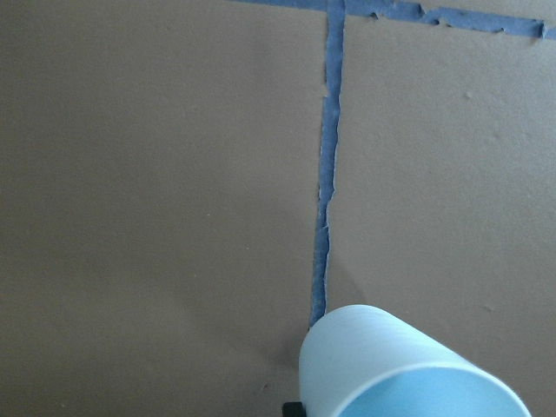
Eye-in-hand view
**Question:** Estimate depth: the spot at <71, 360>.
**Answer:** 7.9 inches

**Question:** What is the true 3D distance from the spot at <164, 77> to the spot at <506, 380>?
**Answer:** 10.6 inches

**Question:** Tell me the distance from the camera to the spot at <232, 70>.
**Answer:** 7.9 inches

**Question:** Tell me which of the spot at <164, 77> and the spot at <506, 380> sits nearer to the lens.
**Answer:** the spot at <164, 77>

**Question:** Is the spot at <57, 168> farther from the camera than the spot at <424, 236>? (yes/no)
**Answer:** no

